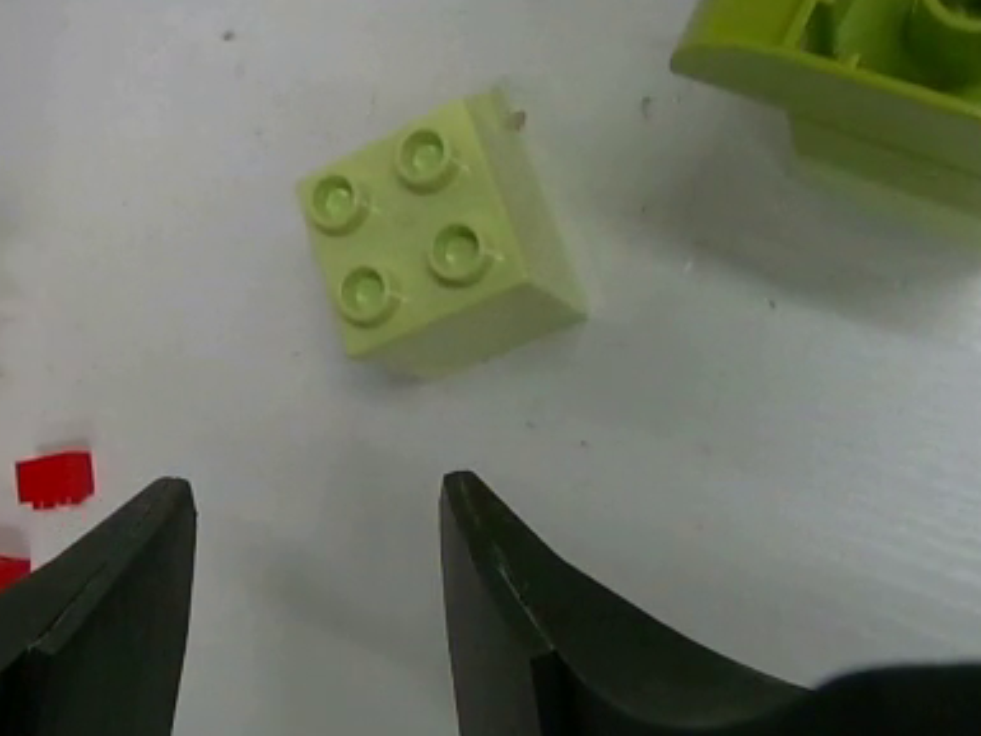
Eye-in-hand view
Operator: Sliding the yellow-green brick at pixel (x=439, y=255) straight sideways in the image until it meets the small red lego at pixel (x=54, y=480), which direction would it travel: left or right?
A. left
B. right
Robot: A. left
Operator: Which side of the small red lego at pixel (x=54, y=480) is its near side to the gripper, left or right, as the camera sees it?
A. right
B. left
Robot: A. right
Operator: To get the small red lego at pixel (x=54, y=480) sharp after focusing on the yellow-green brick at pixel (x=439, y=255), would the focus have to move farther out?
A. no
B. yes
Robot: B. yes
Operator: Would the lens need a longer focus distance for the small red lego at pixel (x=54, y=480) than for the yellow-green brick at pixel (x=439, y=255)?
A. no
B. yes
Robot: B. yes
